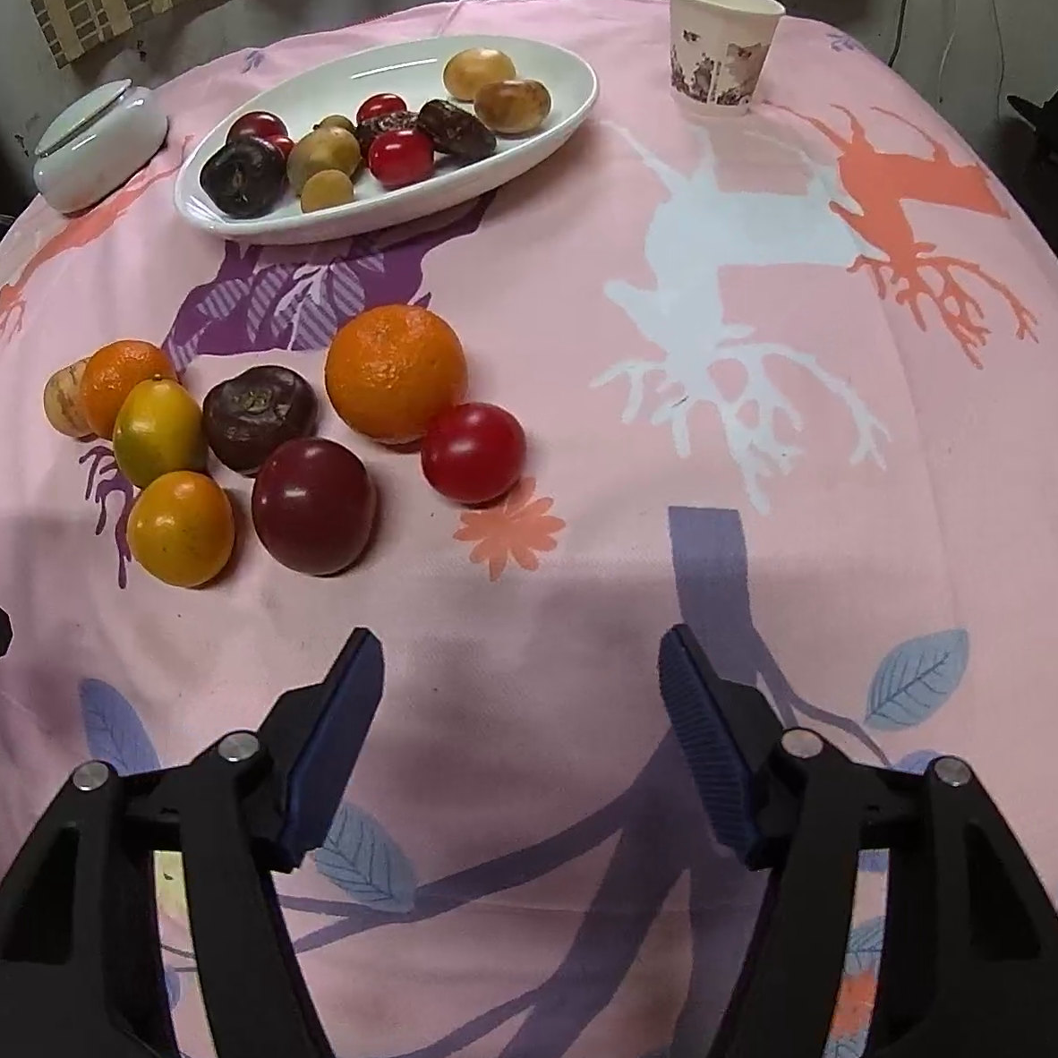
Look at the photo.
1. Which direction on screen, down or up, brings the large orange near (397, 362) to the white oval plate near (407, 67)?
Up.
2. Which direction, right or left, would a robot push the paper cup near (726, 43) to get it to the red tomato near (473, 447)?
Left.
3. I'm curious, is the red tomato near (473, 447) narrower than 5 cm?
Yes.
